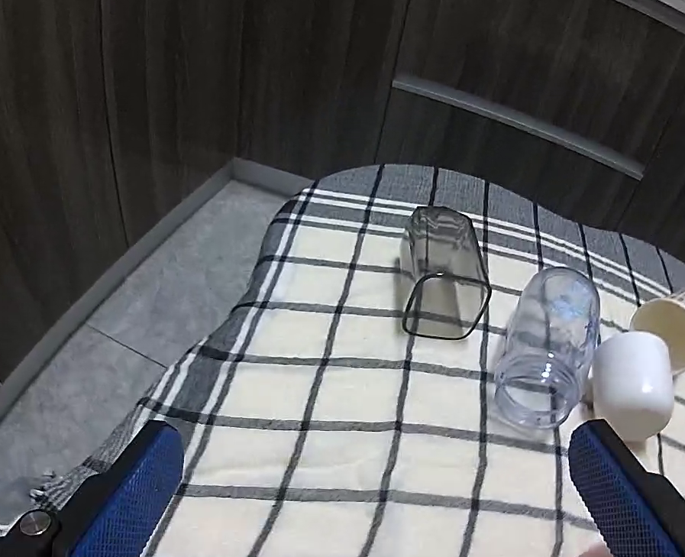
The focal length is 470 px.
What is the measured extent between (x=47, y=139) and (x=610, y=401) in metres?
0.790

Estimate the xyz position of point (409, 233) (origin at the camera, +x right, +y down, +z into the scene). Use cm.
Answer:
(5.2, -3.5, 36.1)

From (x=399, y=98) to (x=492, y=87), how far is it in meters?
0.208

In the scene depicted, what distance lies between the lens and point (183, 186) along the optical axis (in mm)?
1061

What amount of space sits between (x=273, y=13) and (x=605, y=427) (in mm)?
1091

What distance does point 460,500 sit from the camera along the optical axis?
10.36 inches

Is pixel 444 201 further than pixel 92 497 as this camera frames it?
Yes

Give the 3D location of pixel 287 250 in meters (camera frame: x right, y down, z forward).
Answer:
(-0.048, -0.024, 0.409)

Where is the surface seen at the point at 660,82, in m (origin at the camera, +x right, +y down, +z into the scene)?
(0.627, -0.403, 0.717)

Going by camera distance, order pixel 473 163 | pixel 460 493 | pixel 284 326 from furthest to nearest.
pixel 473 163
pixel 284 326
pixel 460 493

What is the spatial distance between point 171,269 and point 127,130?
0.369 m

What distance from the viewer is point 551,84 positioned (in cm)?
82.7

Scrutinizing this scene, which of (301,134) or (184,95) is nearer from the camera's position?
(184,95)

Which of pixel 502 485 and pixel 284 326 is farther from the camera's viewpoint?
pixel 284 326

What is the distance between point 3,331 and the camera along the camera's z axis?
0.637 metres

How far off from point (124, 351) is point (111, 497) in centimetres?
90.1

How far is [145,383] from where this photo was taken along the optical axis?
32.87 inches

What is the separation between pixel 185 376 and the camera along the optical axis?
0.996 ft

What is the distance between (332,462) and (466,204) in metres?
0.340

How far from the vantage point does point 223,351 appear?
32.4 centimetres

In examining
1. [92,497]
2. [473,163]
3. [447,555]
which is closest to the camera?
[92,497]

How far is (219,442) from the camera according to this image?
27.3cm

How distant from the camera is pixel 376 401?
1.024 feet
